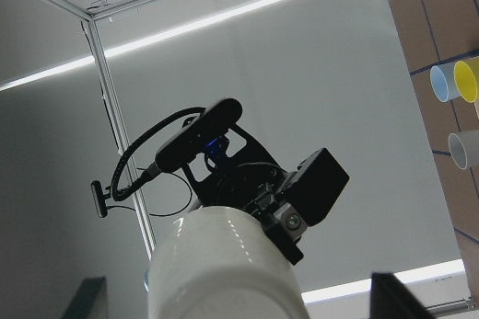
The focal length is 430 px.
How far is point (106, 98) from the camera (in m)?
1.415
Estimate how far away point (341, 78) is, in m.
2.437
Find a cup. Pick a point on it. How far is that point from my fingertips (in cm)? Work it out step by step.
Where the fingertips would meet: at (236, 284), depth ≈ 16.0 cm
Cup: at (473, 148), depth ≈ 83.5 cm
Ahead = object depth - fingertip depth = 83.5 - 16.0 = 67.5 cm
Right of the fingertips ≈ 51.5 cm
Down from the fingertips ≈ -2.3 cm
Distance = √(ahead² + right² + down²) = √(67.5² + 51.5² + (-2.3)²) = 84.9 cm
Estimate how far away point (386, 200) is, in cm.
240.6
